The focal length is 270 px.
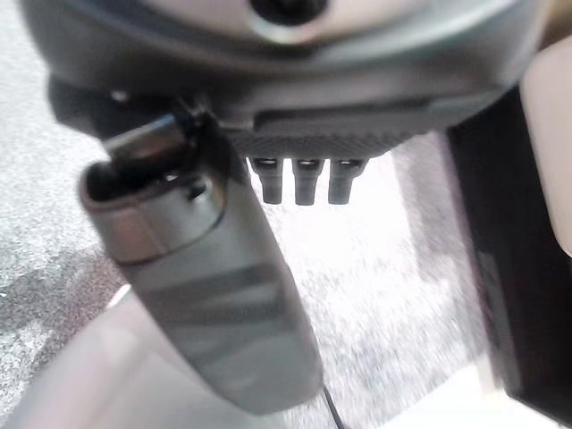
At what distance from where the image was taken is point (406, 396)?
628mm

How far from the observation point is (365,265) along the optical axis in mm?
614

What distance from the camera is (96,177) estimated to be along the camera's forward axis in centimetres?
5.5

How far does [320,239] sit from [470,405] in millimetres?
570

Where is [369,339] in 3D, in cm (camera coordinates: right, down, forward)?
(19.1, 26.1, 61.2)

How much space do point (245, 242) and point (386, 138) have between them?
4.3 cm

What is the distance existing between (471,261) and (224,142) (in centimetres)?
78.6

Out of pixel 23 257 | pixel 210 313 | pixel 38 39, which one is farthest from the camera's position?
pixel 23 257

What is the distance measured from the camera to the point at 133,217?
5.2 cm

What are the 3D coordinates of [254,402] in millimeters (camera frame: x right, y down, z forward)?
(-11, 63, 95)

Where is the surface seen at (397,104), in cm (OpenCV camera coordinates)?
(2.2, -2.3, 5.3)

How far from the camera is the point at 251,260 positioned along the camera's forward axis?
0.221 ft

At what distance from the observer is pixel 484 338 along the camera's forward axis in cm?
68.3

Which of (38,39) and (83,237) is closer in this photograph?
(38,39)

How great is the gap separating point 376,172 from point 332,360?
0.43 m

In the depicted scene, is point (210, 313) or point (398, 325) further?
point (398, 325)

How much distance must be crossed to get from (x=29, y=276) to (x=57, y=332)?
10.8cm

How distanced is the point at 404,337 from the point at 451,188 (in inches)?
14.58

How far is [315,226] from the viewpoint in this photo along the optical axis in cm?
58.8

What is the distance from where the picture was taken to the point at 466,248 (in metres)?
0.67

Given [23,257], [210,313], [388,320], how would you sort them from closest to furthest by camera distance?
[210,313] → [23,257] → [388,320]

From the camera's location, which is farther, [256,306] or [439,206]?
[439,206]

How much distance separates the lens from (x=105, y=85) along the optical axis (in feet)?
0.17
